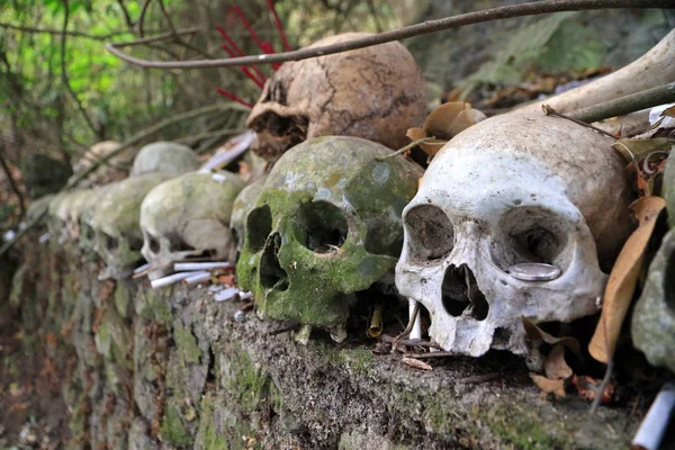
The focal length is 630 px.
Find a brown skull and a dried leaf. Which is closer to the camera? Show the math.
Brown skull: pixel (341, 98), depth ≈ 61.0 cm
Dried leaf: pixel (624, 279), depth ≈ 36.1 cm
Comparison: 36.1 < 61.0
Closer: dried leaf
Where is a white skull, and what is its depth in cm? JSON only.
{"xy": [511, 227], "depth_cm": 41.2}
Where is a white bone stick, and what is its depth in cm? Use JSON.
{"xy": [619, 80], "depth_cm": 52.8}
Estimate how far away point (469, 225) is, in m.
0.407
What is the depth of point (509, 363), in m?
0.402
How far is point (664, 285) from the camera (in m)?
0.336
